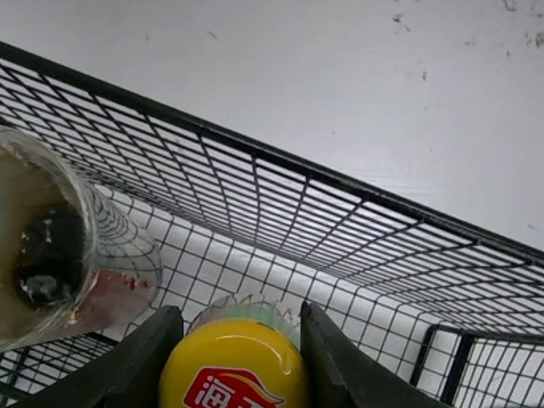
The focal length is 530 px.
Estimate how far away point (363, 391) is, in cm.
8.6
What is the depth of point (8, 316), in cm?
14.6
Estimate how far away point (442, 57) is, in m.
0.366
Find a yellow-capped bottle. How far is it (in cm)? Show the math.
Location: (236, 396)
Opposite edges: (160, 385), (307, 385)
Size in the image = 307 - 160 = 147 px
Real size ≈ 3.1 cm
Depth = focal length * real size / size in the image = 530 * 3.1 / 147 = 11.2 cm
